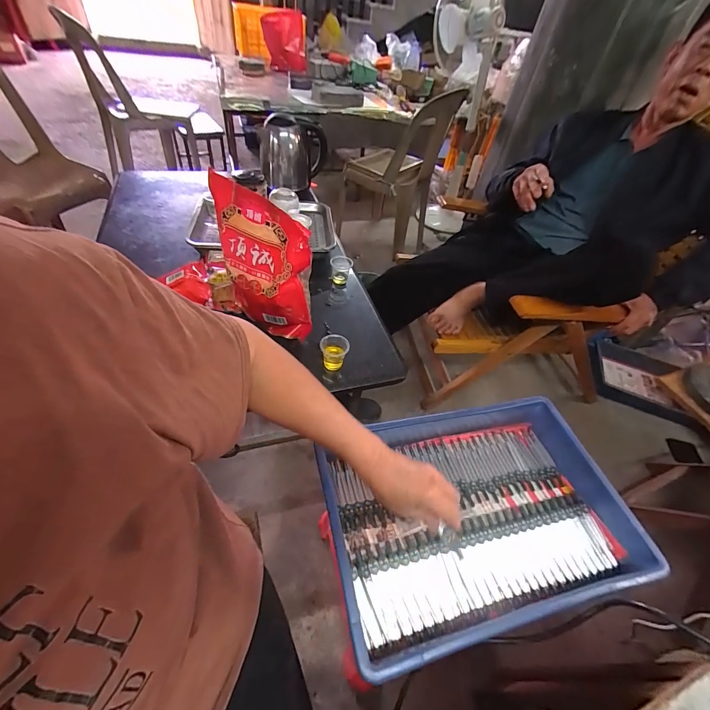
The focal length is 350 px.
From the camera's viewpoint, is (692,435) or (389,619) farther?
(692,435)

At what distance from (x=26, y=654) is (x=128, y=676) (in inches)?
2.47

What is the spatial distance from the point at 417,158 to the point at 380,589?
1.731m

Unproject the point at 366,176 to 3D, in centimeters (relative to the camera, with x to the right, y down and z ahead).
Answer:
(5.2, -80.3, 155.0)

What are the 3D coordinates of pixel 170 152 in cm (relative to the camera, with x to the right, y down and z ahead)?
(-101.3, -111.4, 190.0)

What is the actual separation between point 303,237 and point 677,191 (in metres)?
1.007

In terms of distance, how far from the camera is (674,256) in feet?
3.117

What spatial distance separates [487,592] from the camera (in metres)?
0.464

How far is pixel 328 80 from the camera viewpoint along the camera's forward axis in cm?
173.8

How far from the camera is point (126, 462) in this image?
6.64 inches

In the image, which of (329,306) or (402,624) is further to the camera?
(329,306)

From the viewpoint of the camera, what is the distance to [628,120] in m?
0.893

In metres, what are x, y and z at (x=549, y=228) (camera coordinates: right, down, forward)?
(0.587, -0.382, 1.043)

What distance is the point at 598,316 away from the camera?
0.861m

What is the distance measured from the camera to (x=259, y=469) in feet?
3.292

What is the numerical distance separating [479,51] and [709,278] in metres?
1.196

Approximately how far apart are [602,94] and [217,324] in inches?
50.37

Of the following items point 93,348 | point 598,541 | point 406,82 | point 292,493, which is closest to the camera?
point 93,348

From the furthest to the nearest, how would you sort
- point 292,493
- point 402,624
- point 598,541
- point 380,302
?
point 380,302
point 292,493
point 598,541
point 402,624

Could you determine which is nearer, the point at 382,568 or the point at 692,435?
the point at 382,568

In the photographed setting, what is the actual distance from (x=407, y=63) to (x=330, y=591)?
86.61 inches

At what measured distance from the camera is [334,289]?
0.810 metres

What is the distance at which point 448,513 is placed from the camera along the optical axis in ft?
1.237
